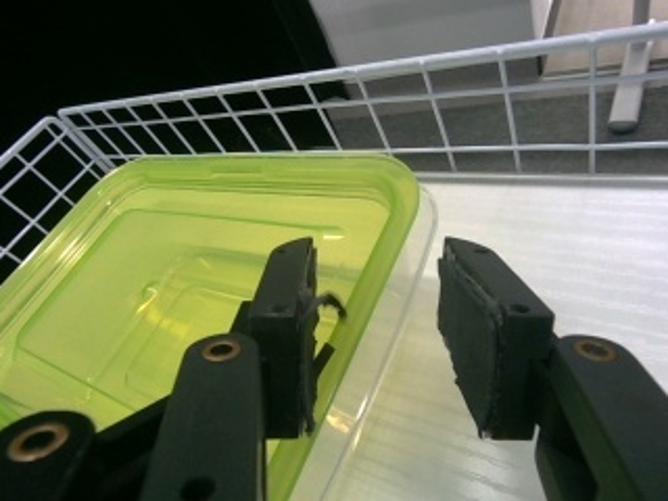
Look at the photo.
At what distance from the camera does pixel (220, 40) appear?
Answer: 129.6 centimetres
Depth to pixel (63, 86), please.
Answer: 107.6 centimetres
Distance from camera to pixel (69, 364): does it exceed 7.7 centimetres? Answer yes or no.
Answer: yes
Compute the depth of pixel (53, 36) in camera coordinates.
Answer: 104.5 centimetres
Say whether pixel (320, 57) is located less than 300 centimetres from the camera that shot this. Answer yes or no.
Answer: yes
